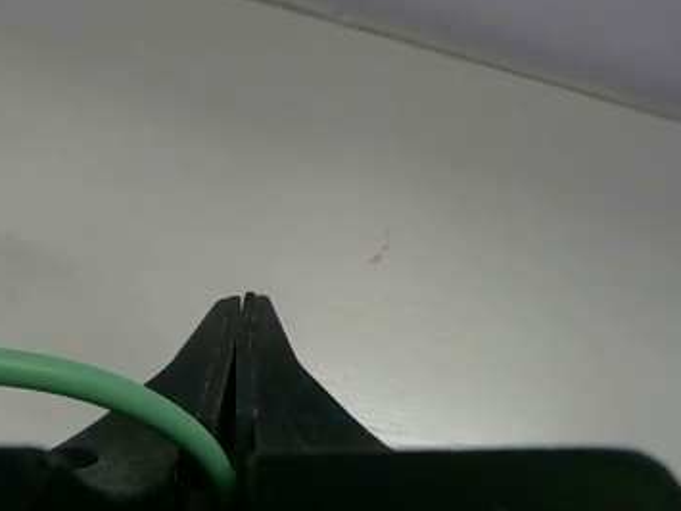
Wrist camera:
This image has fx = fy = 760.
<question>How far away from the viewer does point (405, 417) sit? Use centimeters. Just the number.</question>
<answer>48.2</answer>
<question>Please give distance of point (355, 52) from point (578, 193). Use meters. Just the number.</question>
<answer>0.198</answer>
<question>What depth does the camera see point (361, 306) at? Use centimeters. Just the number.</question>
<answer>50.7</answer>
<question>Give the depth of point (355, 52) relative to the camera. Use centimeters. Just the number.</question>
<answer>59.3</answer>
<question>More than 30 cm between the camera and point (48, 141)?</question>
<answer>Yes</answer>
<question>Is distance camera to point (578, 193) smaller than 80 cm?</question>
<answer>Yes</answer>
